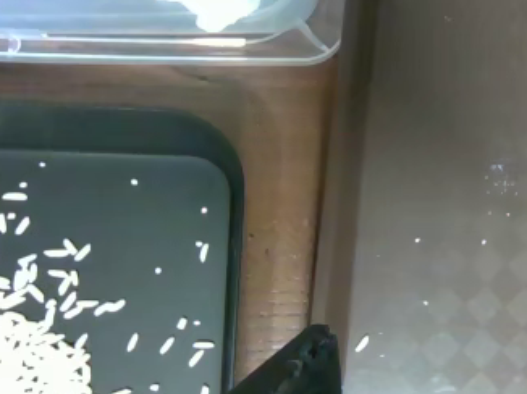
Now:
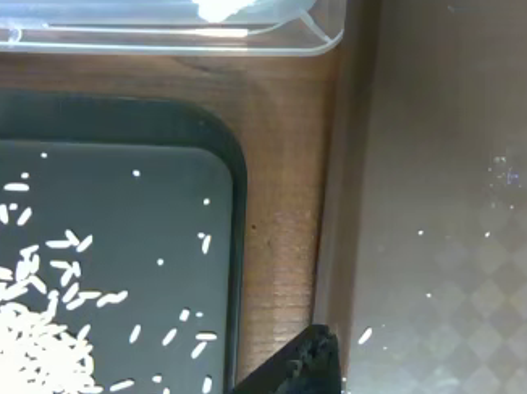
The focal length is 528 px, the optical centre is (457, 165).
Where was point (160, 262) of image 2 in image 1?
[158, 271]
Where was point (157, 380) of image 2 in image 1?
[154, 389]
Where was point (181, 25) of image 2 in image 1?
[180, 34]
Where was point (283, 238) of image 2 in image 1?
[281, 246]
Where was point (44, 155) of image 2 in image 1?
[42, 165]
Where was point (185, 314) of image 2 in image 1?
[182, 322]
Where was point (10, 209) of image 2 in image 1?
[8, 218]
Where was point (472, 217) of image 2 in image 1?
[469, 224]
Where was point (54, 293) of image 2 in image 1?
[51, 302]
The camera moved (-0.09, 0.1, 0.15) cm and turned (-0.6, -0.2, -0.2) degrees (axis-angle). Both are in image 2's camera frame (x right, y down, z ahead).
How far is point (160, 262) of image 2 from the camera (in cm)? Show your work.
Same point in image 1: (158, 271)
Lens distortion: small
Corrected for the turn = (158, 271) rotated by (0.6, 0.2, 0.2) degrees = (161, 264)
Shift in y = 264 - 262 = 2 px, too small to triangulate
Depth ≈ 19.2 cm
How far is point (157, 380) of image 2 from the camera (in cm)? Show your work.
Same point in image 1: (154, 389)
Lens distortion: small
Corrected for the turn = (154, 389) rotated by (0.6, 0.2, 0.2) degrees = (157, 381)
Shift in y = 381 - 380 = 1 px, too small to triangulate
Depth ≈ 18.7 cm
